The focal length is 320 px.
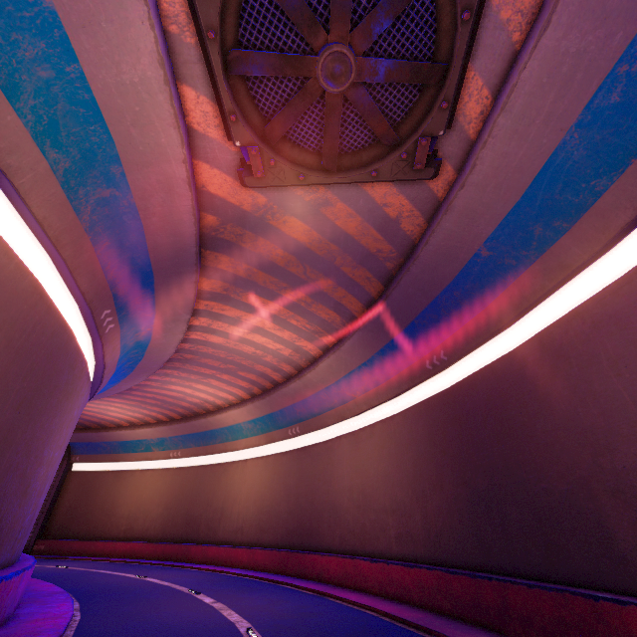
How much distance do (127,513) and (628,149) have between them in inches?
1692

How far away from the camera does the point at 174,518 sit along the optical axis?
29.8 metres

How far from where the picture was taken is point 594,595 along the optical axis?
23.1ft

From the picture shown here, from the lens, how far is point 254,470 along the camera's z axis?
89.0 ft

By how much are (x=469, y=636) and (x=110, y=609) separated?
40.1 feet

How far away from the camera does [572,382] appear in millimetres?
8672

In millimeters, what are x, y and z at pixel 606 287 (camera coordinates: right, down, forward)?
(7238, -788, 8000)

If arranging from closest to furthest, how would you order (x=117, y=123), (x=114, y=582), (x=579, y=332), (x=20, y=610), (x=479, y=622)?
(x=117, y=123)
(x=579, y=332)
(x=479, y=622)
(x=20, y=610)
(x=114, y=582)

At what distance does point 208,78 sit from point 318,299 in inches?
381

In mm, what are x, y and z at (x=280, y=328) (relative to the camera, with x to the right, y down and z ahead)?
(-2192, 598, 18219)

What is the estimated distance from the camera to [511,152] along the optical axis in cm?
830

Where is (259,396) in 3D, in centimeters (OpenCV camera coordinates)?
(-473, 624, 2544)

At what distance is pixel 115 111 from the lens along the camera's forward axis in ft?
24.2

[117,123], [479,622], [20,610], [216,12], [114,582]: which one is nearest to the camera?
[216,12]

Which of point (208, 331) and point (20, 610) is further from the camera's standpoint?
point (208, 331)

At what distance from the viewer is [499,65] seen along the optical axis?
748cm

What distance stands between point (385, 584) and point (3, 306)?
16.8m

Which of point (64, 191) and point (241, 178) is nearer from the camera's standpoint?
point (64, 191)

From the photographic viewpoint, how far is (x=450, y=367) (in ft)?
46.5

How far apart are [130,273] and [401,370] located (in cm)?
1267

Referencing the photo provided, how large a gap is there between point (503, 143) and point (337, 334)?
11668 mm

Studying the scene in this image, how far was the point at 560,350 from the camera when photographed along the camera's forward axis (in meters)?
9.13

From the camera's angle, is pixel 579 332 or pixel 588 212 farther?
pixel 579 332
